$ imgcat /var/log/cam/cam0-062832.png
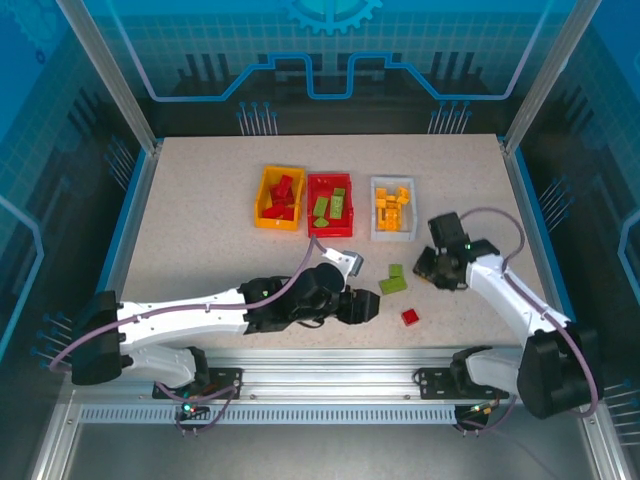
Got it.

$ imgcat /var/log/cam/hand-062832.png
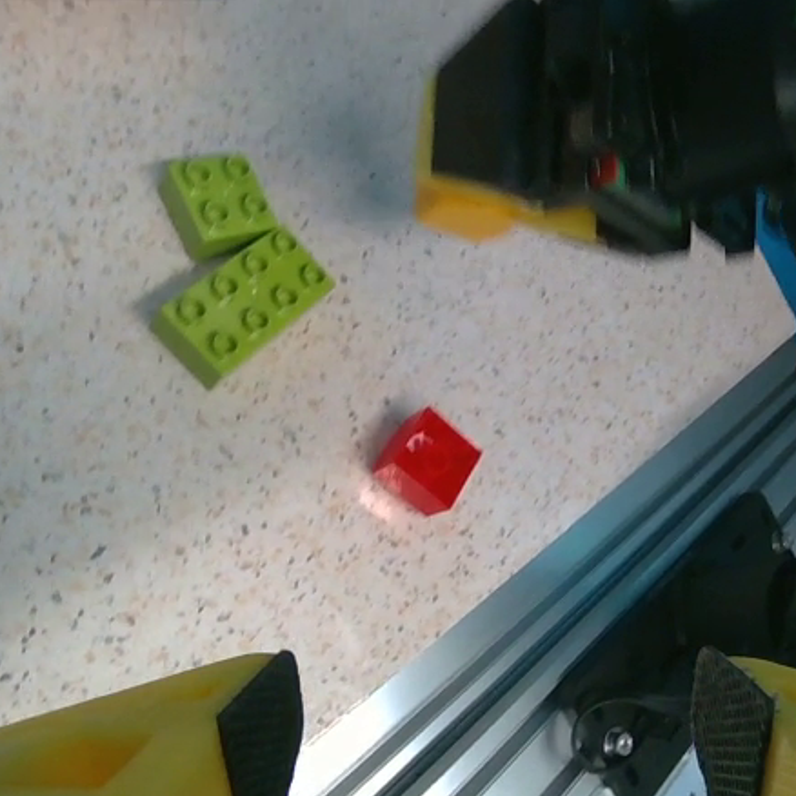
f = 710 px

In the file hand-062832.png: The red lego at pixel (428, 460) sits 19.5 cm from the gripper's fingertips.
